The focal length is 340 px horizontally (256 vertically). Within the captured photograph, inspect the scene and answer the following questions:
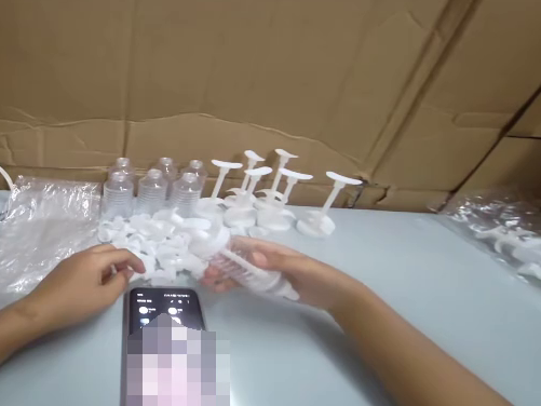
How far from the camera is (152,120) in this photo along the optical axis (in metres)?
0.498

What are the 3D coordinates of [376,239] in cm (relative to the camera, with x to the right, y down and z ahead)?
(15.7, 7.4, 72.2)

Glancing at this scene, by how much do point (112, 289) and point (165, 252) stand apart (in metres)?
0.118

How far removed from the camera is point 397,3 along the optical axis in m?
0.486

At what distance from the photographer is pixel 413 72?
566 millimetres

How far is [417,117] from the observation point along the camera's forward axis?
0.624m

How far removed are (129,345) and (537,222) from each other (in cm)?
68.9

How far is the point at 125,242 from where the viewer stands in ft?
1.409

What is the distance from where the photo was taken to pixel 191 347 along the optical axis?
1.112ft

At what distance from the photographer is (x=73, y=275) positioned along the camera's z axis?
0.937 ft

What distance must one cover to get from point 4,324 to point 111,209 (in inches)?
9.94

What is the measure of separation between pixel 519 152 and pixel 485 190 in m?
0.092

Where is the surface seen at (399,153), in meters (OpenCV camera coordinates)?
(0.187, -0.111, 0.661)

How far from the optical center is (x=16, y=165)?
456mm

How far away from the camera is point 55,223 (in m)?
0.409

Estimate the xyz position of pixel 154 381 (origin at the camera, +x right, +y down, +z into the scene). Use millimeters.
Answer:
(-103, 206, 320)
